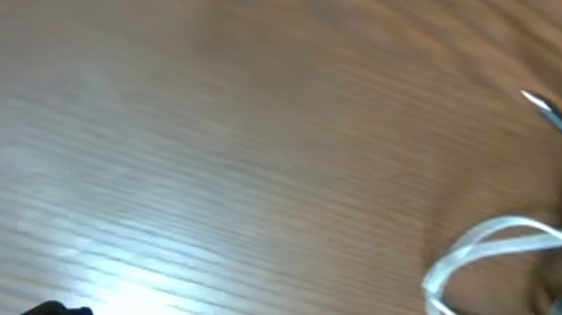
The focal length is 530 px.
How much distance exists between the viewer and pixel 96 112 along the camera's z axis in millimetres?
238

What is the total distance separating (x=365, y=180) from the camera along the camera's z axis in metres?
0.266

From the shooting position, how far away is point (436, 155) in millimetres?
269

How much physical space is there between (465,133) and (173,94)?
0.487ft

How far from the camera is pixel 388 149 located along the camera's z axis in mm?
264

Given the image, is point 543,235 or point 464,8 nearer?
point 464,8

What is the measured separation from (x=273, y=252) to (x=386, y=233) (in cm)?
6.1

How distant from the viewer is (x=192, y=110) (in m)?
0.244

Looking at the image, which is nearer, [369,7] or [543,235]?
[369,7]

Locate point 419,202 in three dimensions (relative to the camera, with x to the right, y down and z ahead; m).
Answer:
(0.074, 0.024, 0.275)

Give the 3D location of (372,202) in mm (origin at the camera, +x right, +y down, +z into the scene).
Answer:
(48, 23, 271)

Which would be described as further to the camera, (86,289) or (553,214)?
(553,214)

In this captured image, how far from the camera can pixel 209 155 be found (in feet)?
0.823

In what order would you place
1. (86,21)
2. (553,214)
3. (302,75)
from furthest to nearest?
(553,214) → (302,75) → (86,21)

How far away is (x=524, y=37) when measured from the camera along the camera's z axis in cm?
26.0

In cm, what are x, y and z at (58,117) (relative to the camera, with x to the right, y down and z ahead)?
(-9.5, -1.8, 23.6)

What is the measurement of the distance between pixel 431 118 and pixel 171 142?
0.422ft

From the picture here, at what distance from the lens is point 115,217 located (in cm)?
25.2

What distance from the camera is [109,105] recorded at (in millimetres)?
238

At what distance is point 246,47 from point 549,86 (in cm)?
16.3

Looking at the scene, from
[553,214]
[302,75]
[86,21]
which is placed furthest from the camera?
[553,214]

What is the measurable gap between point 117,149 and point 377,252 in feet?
0.461

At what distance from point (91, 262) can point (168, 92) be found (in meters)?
0.088
